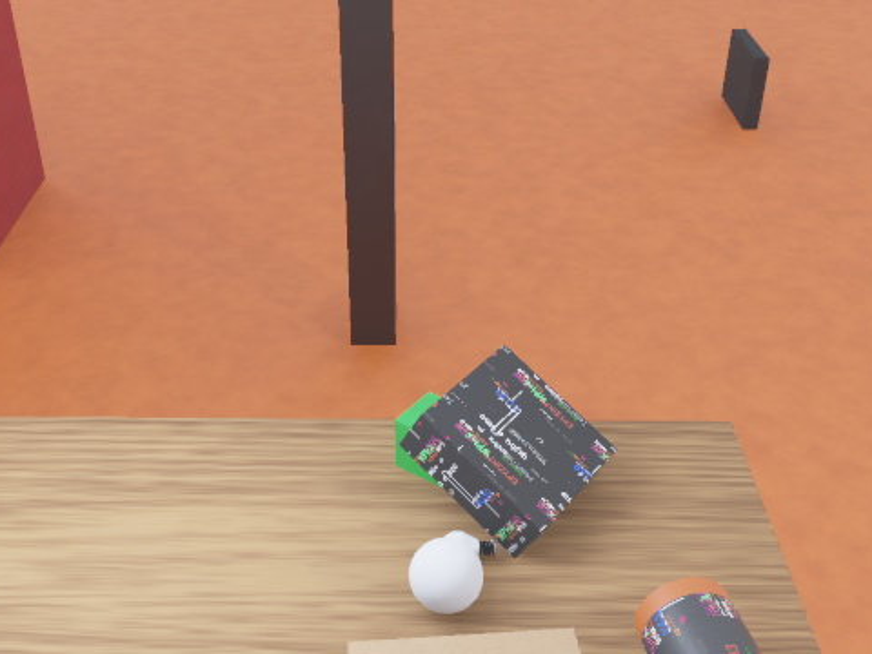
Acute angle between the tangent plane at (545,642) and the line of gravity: 90°
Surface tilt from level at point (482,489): 89°
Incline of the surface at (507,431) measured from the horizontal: 28°
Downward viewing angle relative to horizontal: 33°
